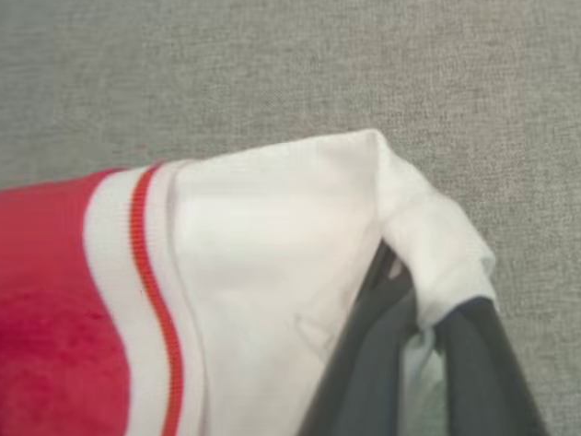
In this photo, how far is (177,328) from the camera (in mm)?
143

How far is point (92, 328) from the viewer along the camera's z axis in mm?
153

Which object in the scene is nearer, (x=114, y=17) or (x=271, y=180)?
(x=271, y=180)

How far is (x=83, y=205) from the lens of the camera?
0.150 meters

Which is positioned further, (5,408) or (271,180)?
(5,408)

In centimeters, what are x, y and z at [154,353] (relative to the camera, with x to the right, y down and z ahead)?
(-3.7, 3.8, 14.5)

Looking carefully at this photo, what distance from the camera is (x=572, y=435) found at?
10.6 centimetres

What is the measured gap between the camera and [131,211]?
14.5cm

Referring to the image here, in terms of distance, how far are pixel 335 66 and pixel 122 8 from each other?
9.1cm

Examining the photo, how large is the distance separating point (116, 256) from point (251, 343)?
46 millimetres

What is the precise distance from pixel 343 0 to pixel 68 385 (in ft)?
0.499

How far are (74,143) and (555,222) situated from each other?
0.517 feet

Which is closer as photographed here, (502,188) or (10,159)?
(502,188)

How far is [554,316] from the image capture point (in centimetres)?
11.3

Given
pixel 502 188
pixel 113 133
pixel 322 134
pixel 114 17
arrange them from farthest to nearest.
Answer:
pixel 114 17 > pixel 113 133 > pixel 322 134 > pixel 502 188

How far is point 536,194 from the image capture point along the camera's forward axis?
4.83 inches

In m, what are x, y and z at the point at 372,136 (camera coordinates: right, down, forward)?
(0.023, -0.023, 0.128)

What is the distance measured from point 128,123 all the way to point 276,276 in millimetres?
76

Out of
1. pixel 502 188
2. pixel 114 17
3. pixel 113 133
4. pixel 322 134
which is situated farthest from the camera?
pixel 114 17

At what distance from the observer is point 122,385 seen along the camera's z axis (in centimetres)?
14.8

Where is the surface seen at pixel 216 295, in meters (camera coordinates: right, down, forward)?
(-0.020, 0.022, 0.141)

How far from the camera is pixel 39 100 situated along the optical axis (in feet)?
0.593

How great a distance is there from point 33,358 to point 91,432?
0.095 ft
